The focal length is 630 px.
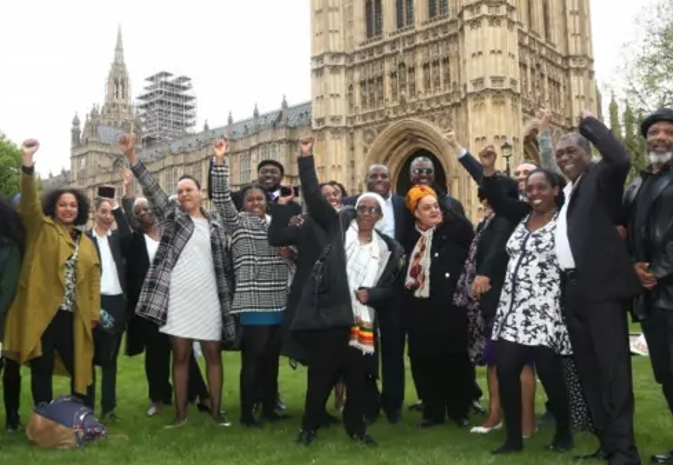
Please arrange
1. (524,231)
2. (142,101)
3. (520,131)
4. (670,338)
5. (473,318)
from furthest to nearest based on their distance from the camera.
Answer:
(142,101) > (520,131) > (473,318) > (524,231) > (670,338)

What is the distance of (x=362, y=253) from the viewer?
5400mm

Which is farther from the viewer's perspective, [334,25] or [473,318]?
[334,25]

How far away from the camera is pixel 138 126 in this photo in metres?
76.5

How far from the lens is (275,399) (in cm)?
627

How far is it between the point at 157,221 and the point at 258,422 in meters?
2.35

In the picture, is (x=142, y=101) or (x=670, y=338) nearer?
(x=670, y=338)

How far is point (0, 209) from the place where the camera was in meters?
5.34

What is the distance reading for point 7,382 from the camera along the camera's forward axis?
5873mm

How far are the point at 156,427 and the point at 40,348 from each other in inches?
50.8

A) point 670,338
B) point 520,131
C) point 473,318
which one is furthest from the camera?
point 520,131

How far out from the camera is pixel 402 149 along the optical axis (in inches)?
1285

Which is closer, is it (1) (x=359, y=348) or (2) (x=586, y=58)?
(1) (x=359, y=348)

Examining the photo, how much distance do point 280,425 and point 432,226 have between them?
2.36 m

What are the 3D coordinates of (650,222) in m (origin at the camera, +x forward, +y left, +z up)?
(4.20, -2.12, 0.06)

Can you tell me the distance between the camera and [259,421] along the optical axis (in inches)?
238

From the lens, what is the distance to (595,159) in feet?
15.3

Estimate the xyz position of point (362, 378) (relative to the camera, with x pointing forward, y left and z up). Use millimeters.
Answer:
(5202, -212, -1209)

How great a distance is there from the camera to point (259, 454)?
4719mm

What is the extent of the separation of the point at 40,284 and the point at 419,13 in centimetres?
3022

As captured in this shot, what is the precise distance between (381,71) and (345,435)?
29582mm

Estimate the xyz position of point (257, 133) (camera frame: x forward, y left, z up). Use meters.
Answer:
(49.11, 6.10, 7.65)

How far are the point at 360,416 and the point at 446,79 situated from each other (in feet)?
91.2
